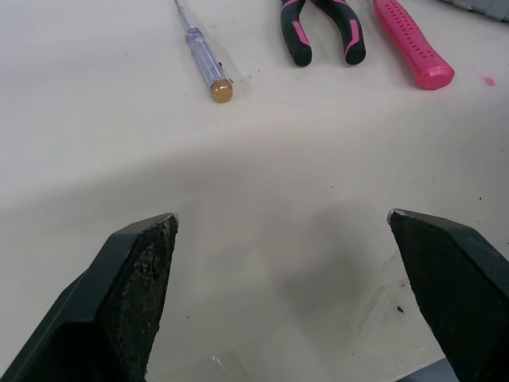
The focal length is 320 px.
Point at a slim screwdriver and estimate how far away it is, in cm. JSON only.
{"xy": [202, 52], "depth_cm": 19.8}
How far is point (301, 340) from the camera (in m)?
0.12
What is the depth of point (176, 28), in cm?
22.3
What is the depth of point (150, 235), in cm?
8.0
